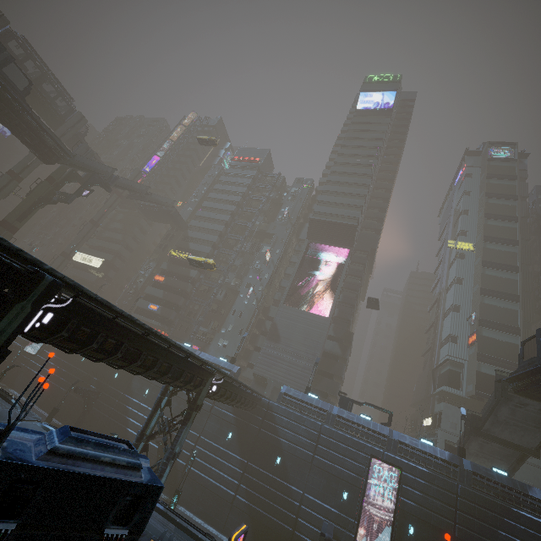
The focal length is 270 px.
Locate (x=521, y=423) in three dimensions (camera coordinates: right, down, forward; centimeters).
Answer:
(2349, 1433, 2527)

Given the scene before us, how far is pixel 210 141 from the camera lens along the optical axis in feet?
166

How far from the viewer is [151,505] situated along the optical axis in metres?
4.76

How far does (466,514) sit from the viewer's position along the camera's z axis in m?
22.4

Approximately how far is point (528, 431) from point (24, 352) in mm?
61405

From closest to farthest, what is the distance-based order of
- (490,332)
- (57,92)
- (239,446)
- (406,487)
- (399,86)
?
(406,487) < (239,446) < (490,332) < (57,92) < (399,86)

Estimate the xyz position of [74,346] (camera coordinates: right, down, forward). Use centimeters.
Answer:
(-705, 273, 975)

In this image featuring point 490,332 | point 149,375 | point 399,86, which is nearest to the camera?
point 149,375

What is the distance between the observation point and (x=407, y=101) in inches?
3027

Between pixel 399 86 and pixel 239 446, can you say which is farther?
pixel 399 86

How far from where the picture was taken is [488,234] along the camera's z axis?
2088 inches

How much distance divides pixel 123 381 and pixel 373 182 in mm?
59395

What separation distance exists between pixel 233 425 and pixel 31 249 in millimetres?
57198

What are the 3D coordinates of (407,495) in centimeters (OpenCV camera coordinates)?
(1197, 1962, 2356)

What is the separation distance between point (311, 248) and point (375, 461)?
43.4m

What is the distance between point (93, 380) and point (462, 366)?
5621 cm

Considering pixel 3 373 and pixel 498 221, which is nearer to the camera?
pixel 3 373

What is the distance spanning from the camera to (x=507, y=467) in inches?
1141

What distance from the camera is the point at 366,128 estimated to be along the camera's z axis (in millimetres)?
64062

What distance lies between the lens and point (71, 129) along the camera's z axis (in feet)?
171

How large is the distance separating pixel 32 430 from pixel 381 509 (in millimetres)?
29672

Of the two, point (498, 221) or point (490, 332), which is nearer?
point (490, 332)

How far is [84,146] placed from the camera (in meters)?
44.9
